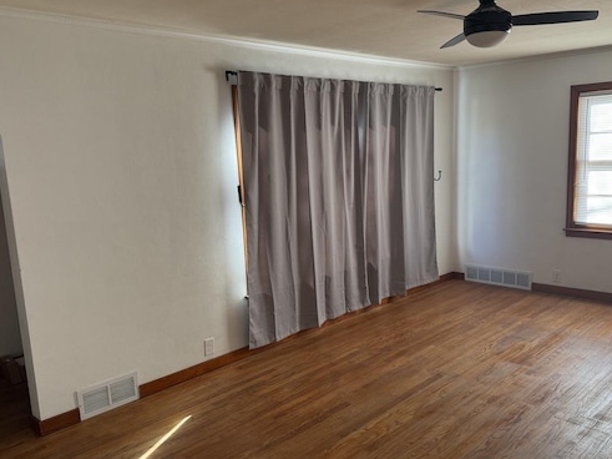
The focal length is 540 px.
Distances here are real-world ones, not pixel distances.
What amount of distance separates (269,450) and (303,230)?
2.02 m

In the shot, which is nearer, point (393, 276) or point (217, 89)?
point (217, 89)

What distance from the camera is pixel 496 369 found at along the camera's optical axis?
12.4 feet

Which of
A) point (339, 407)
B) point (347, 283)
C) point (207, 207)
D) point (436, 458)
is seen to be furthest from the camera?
point (347, 283)

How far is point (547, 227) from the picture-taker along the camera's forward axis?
5562mm

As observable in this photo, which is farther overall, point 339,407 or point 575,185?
point 575,185

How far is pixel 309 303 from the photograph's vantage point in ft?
15.3

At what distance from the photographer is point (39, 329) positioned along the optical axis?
128 inches

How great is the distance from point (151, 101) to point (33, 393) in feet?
6.41

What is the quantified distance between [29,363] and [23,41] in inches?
72.0

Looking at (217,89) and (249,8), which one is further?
(217,89)

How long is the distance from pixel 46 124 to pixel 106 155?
0.38m

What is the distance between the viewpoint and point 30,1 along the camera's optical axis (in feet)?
9.63

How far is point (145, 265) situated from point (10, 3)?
65.8 inches

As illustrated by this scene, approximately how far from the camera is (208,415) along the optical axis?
3400mm

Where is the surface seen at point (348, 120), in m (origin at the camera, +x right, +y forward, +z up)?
(0.38, 4.92, 0.98)

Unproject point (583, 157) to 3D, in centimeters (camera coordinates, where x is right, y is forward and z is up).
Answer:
(274, 526, 71)

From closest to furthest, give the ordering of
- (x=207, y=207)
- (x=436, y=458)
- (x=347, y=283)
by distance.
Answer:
1. (x=436, y=458)
2. (x=207, y=207)
3. (x=347, y=283)

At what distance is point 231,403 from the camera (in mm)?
3551

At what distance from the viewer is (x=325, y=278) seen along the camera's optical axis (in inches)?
190

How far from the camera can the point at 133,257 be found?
365cm

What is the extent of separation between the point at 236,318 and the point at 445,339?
1.72 meters

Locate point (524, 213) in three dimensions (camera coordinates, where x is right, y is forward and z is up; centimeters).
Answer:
(234, 573, 17)
